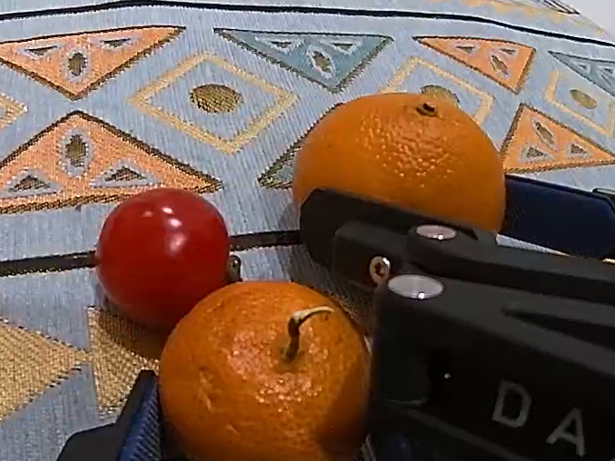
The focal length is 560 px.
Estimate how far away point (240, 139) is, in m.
0.188
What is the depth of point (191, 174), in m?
0.173
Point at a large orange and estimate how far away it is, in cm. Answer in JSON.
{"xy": [417, 154], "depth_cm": 13.0}
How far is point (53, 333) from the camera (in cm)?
13.0
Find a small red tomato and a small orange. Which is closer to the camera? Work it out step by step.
Small red tomato: at (165, 244), depth ≈ 12.2 cm
Small orange: at (266, 367), depth ≈ 10.0 cm
Depths: 10.0 < 12.2
Closer to the camera: small orange
